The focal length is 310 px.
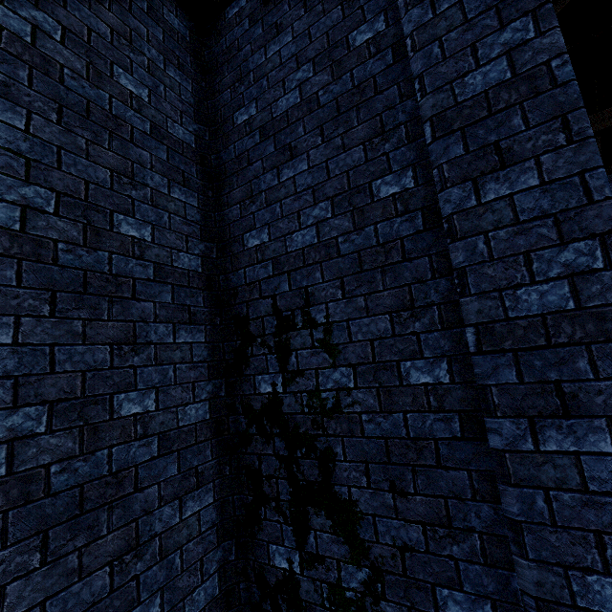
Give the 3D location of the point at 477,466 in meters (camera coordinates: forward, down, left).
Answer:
(2.08, 1.09, -1.17)

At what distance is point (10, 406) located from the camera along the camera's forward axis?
1.90 meters

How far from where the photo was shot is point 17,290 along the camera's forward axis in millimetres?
2027

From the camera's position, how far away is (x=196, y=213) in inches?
138

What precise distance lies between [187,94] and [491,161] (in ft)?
11.8

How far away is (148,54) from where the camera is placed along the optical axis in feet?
11.0

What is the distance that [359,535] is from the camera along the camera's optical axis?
2453mm

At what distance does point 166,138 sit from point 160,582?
415 cm

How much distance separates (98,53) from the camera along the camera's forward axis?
2.85 meters

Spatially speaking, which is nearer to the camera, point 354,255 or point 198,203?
point 354,255

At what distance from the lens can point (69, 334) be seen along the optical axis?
2.23 meters

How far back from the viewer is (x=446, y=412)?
221 cm

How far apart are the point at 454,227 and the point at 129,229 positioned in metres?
2.70

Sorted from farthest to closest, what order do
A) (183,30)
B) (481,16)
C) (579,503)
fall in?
(183,30) > (481,16) > (579,503)

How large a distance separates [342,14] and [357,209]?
202 cm

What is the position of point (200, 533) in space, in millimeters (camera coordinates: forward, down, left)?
(2799, 2077, 966)

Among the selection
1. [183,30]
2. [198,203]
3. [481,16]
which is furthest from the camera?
[183,30]

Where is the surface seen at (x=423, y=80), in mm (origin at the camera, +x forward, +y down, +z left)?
(2225, -1637, -852)

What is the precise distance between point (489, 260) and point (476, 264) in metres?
0.07

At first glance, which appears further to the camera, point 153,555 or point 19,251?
point 153,555

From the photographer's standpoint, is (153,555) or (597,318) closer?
(597,318)

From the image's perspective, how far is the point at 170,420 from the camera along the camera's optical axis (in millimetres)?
2762

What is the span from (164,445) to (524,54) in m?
3.88
